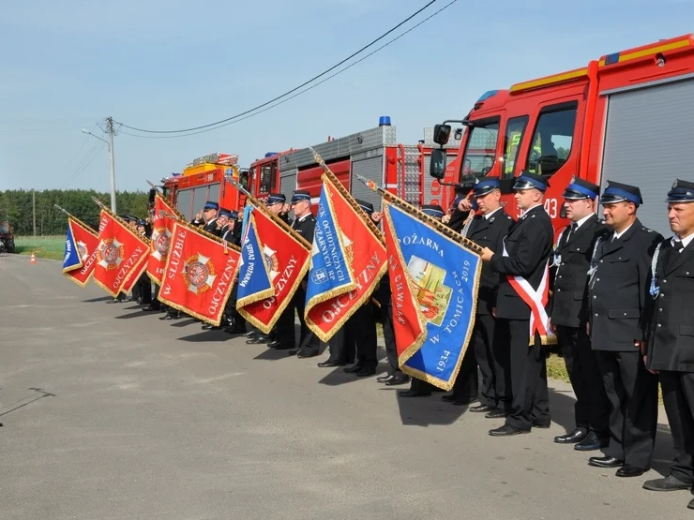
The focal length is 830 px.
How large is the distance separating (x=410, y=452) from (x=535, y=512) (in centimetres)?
140

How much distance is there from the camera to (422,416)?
23.1 feet

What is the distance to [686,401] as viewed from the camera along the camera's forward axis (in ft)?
16.4

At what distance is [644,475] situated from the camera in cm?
535

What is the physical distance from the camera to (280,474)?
210 inches

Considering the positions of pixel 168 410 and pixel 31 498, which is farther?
pixel 168 410

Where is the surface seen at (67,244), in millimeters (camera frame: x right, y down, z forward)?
(-5702, -325, 17000)

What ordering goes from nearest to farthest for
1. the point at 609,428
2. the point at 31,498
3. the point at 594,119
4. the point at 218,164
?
the point at 31,498 → the point at 609,428 → the point at 594,119 → the point at 218,164

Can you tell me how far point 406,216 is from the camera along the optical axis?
270 inches

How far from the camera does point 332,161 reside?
52.8ft

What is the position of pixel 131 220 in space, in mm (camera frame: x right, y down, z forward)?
(-4619, -846, 17894)

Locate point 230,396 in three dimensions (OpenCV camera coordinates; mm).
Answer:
(-1096, 1286, 7821)

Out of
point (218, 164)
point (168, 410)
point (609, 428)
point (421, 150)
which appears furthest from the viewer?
point (218, 164)

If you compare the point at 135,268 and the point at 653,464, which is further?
the point at 135,268

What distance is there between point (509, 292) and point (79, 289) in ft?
54.0

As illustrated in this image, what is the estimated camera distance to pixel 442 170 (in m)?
10.9

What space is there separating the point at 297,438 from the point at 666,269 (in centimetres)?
293

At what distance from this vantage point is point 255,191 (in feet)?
68.6

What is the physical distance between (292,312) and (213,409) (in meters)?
3.74

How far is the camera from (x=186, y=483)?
513cm

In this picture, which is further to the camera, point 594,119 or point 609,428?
point 594,119

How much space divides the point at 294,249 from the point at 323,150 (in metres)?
7.02

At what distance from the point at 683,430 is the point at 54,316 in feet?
39.9
